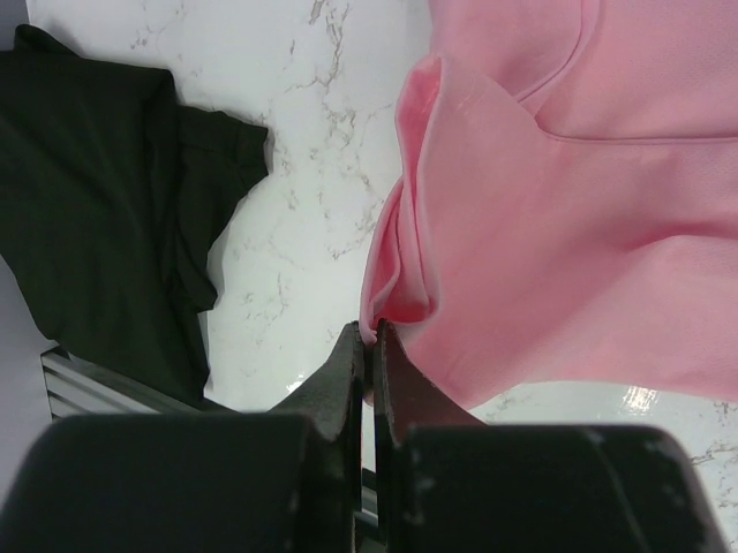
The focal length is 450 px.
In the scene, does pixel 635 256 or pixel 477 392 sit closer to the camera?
pixel 635 256

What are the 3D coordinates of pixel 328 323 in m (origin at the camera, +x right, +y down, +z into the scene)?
(-0.030, 0.028, 0.284)

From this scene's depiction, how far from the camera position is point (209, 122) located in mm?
257

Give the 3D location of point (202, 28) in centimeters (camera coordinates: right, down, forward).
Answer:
(-9.7, -14.0, 25.0)

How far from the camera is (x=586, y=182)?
19.4 cm

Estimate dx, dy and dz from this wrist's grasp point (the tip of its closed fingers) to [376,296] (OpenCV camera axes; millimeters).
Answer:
(2, -12, 4)

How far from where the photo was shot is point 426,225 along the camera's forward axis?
166 mm

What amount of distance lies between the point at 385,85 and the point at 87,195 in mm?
195

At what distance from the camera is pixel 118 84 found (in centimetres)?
25.9

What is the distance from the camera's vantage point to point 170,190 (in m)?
0.267

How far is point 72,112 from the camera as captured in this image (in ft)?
0.864

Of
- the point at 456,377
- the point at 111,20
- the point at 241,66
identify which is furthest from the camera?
the point at 111,20

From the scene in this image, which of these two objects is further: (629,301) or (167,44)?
(167,44)

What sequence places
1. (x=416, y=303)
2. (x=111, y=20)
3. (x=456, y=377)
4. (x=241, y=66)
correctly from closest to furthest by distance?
1. (x=416, y=303)
2. (x=456, y=377)
3. (x=241, y=66)
4. (x=111, y=20)

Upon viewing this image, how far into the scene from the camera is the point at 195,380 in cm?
33.7

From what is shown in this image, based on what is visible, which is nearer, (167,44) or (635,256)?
(635,256)

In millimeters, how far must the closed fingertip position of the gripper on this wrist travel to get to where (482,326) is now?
87

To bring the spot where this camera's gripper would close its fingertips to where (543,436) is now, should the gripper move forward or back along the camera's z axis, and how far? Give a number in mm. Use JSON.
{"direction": "back", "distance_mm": 116}

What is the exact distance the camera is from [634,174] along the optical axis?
0.614ft

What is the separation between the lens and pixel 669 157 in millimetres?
181

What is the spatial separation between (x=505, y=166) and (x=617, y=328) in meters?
0.091

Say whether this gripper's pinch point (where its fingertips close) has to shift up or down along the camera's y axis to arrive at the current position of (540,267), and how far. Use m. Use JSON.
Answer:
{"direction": "up", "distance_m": 0.024}

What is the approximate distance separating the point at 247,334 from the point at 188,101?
154 millimetres

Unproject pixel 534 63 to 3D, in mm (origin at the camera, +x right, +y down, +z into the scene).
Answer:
(66, -90, 187)

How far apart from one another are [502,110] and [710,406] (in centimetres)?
17.2

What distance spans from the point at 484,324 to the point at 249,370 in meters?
0.185
